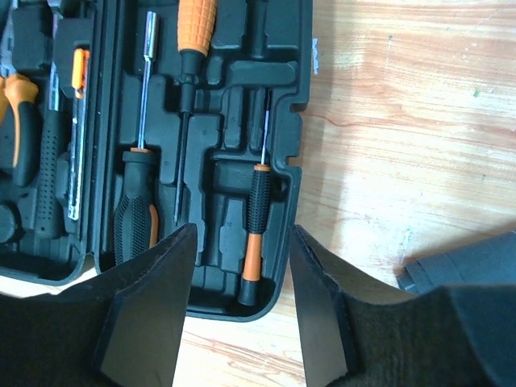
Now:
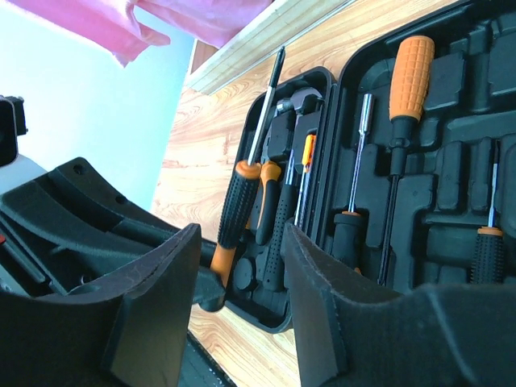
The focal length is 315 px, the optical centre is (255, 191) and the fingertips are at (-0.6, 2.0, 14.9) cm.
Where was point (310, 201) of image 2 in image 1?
[90, 134]
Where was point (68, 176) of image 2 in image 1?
out of view
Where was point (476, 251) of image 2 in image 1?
[253, 185]
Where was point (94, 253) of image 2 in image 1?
out of view
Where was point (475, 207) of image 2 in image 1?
[252, 147]
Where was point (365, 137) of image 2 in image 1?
[151, 65]
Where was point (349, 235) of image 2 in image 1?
[142, 173]
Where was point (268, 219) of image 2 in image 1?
[29, 154]
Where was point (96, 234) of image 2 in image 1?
out of view
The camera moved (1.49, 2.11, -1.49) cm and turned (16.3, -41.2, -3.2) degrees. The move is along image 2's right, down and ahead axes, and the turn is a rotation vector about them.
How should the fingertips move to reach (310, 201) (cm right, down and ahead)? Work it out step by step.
Match in image 1: (90, 134)
Lens distortion: small
Without the rotation = (90, 134) rotated by (-16.3, 41.2, 3.2) degrees = (333, 227)
Disparity in y = 227 - 201 = 26 px
Pixels from centre = 227 - 191 = 36 px
Depth = (focal length · move down - pixels from centre · move ahead) / disparity = (315 · 2.11 - 36 · (-1.49)) / 26 = (664.65 - (-53.64)) / 26 = 718.29 / 26 = 27.6 cm
Right of the camera = (x - centre x) · depth / focal length = (310 - 255) · 27.6 / 315 = 4.8 cm
Down from the camera = (y - centre y) · depth / focal length = (201 - 191) · 27.6 / 315 = 0.9 cm
Offset = (right, down, depth) - fingertips = (4.8, 0.9, 27.6) - (-0.6, 2.0, 14.9) = (5.4, -1.1, 12.7) cm
Between the fingers? no
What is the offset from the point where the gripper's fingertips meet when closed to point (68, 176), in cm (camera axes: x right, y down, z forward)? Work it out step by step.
Match in image 1: out of view, so can't triangulate
Depth ≈ 18.1 cm
Right of the camera ≈ -10.9 cm
Down from the camera ≈ -0.9 cm
Offset = (right, down, depth) - fingertips = (-10.9, -0.9, 18.1) - (-0.6, 2.0, 14.9) = (-10.3, -2.9, 3.2) cm
Between the fingers? no
